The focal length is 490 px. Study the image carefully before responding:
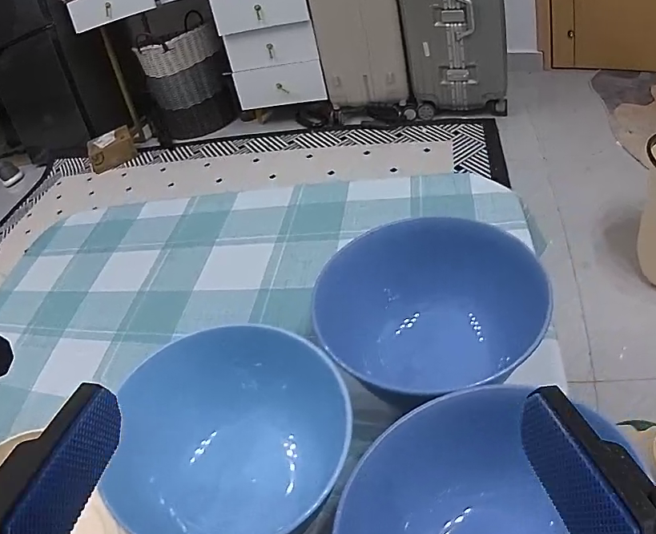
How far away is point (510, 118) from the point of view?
1792 millimetres

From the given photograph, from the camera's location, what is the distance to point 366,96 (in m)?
1.89

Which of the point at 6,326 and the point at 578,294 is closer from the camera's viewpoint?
the point at 6,326

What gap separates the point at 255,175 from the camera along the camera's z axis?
69.75 inches

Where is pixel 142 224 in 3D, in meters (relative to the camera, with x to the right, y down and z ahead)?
(-0.279, -0.063, 0.704)

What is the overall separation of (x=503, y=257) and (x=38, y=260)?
68.1 centimetres

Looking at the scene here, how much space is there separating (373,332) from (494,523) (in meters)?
0.19

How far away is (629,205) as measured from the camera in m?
1.28

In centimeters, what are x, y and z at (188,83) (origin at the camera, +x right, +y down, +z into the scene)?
(-62.4, -81.7, 203.1)

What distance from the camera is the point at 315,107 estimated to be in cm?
201.0

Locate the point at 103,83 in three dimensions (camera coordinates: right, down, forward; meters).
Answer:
(-1.140, -0.924, 2.185)

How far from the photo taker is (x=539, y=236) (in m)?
0.59

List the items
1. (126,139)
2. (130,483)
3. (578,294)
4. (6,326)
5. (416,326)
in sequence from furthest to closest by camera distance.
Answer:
(126,139), (578,294), (6,326), (416,326), (130,483)

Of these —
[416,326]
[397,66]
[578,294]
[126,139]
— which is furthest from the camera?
[126,139]

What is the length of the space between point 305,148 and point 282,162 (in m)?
0.12

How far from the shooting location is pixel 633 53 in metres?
2.02

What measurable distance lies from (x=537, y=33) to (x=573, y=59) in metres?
0.24

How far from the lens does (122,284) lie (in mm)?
604

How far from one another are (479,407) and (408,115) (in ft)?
5.68

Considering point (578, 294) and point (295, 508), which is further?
point (578, 294)

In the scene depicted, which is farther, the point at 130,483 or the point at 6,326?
the point at 6,326

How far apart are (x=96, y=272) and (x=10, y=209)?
193.5cm

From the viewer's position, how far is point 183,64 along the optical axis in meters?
1.97
